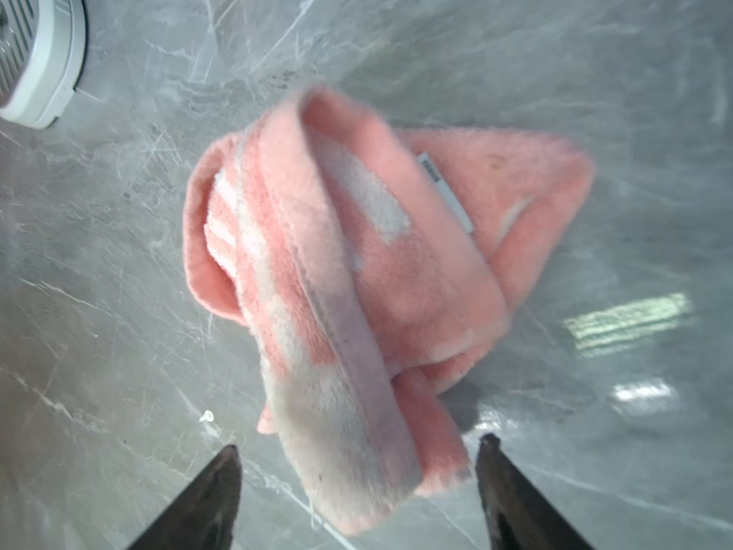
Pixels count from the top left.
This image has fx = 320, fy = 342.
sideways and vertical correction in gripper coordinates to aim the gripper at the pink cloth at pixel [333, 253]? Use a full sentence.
The gripper should go 0.3 in to the left and 2.0 in up.
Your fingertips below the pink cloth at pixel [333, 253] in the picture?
Yes.
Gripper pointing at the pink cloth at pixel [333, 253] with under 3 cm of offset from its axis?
no
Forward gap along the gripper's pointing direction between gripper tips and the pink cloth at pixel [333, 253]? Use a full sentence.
The forward offset of the pink cloth at pixel [333, 253] from the gripper's fingertips along the gripper's pointing direction is 1.1 in.
